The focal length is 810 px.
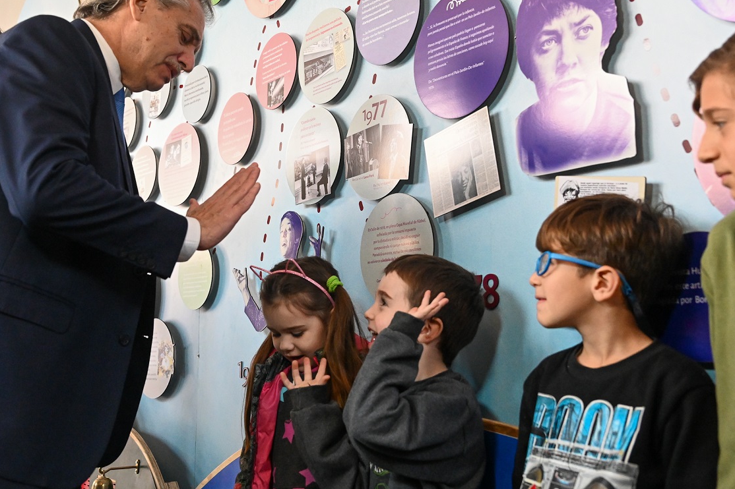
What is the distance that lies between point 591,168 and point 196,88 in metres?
1.44

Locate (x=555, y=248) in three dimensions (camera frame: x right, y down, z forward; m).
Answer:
(0.25, 0.00, 1.08)

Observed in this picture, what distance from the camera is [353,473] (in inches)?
53.5

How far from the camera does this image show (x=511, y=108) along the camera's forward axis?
130 cm

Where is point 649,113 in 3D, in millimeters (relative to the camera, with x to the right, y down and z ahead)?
(385, -180, 1092)

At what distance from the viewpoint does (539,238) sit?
111 cm

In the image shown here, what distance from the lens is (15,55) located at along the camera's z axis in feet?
3.94

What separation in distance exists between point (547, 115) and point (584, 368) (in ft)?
1.30

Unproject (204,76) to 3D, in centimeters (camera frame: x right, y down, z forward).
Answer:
(-46, -48, 226)

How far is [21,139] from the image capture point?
3.75ft

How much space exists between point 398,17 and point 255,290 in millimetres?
775

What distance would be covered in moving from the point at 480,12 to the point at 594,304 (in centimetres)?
57

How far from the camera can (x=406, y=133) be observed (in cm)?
150

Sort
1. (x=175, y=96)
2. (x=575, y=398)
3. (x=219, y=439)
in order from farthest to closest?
1. (x=175, y=96)
2. (x=219, y=439)
3. (x=575, y=398)

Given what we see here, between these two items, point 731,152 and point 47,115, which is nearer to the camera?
point 731,152

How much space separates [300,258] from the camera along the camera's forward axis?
169 centimetres

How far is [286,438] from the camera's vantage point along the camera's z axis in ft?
5.07

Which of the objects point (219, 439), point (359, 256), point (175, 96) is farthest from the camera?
point (175, 96)

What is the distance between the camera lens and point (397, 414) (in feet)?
3.87

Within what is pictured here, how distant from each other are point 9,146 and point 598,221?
828mm

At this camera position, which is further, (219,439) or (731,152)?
(219,439)

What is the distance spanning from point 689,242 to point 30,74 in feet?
3.14

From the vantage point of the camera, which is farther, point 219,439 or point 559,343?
point 219,439
